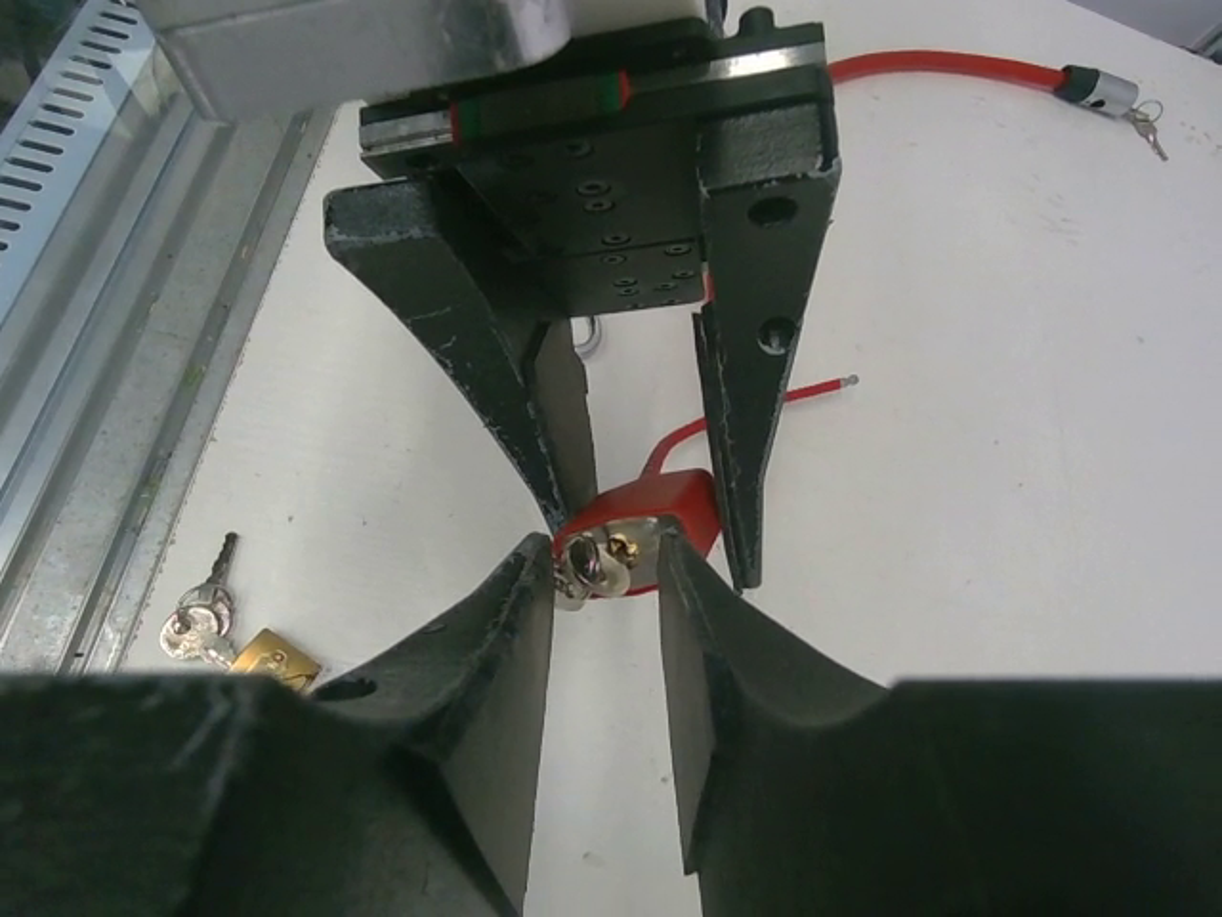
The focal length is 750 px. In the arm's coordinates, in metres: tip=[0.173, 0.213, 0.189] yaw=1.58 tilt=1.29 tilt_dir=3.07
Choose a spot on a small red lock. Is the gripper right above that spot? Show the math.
Small red lock: pixel (613, 539)
Where the gripper would land: (590, 568)
Gap right in the picture ≈ 0.005 m
Gap up in the picture ≈ 0.006 m
Picture right, in the arm's axes = (cos(yaw), sin(yaw)) = (cos(1.58), sin(1.58)) = (-0.009, 1.000)
Picture up, in the arm's axes = (-sin(yaw), cos(yaw)) = (-1.000, -0.009)
Move = gap right × picture right + gap up × picture up = 0.005 × (-0.009, 1.000) + 0.006 × (-1.000, -0.009) = (-0.006, 0.005) m
Target = tip + move = (0.173, 0.213) + (-0.006, 0.005) = (0.167, 0.218) m
Length of the move = √((-0.006)² + 0.005²) = 0.008 m
Lined up (within 0.02 m)? 0.008 < 0.02, so yes
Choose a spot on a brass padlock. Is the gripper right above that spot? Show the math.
Brass padlock: pixel (270, 654)
Where the gripper would land: (590, 568)
Gap right in the picture ≈ -0.085 m
Gap up in the picture ≈ -0.002 m
Picture right, in the arm's axes = (cos(yaw), sin(yaw)) = (cos(1.58), sin(1.58)) = (-0.009, 1.000)
Picture up, in the arm's axes = (-sin(yaw), cos(yaw)) = (-1.000, -0.009)
Move = gap right × picture right + gap up × picture up = -0.085 × (-0.009, 1.000) + (-0.002) × (-1.000, -0.009) = (0.003, -0.085) m
Target = tip + move = (0.173, 0.213) + (0.003, -0.085) = (0.176, 0.128) m
Length of the move = √(0.003² + (-0.085)²) = 0.085 m
Lined up (within 0.02 m)? 0.085 ≥ 0.02, so no
